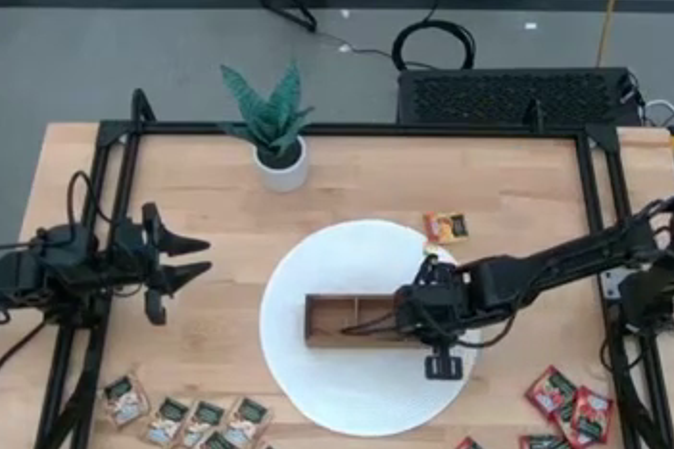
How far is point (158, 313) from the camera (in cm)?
82.9
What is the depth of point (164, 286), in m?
0.858
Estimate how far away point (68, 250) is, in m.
0.786
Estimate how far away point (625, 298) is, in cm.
92.3
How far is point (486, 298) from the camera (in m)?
0.765
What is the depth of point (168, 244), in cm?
90.4
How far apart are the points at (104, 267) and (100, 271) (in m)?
0.007
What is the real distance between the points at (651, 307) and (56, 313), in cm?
87.2
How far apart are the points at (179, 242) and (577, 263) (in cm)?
54.8
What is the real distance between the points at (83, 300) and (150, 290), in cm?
15.7
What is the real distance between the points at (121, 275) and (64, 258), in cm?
9.8
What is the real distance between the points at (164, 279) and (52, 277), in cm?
15.0
